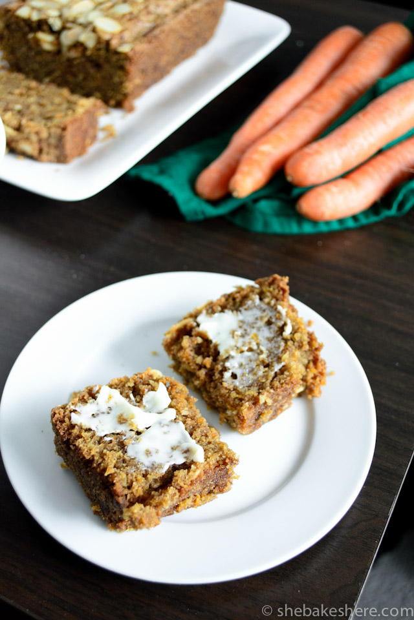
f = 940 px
sensor-to-orange carrot at (277, 107) distance: 557 mm.
